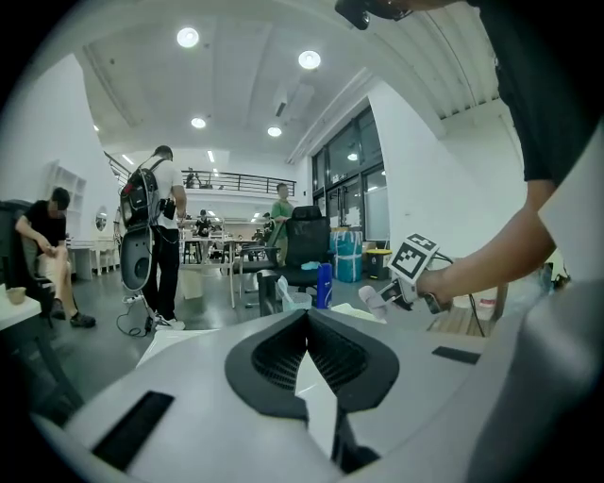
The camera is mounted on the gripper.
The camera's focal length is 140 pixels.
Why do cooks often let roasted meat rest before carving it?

Resting helps the meat keep more of its juices when it is cut.

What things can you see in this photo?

There are several people, a backpack, a black office chair, tables, round ceiling lights, a railing, tall windows and a cube with black and white markers.

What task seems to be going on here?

Someone seems to be using hand-held grippers at a table, perhaps to record a handling task, though the exact goal isn't clear.

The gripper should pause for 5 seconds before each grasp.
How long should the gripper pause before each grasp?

It should pause for 5 seconds.

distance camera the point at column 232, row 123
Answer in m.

The point at column 232, row 123 sits about 3.79 m away.

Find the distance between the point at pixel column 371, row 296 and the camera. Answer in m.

About 0.32 m.

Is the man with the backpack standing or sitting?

He is standing.

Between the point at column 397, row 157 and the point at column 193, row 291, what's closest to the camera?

The point at column 193, row 291, I think.

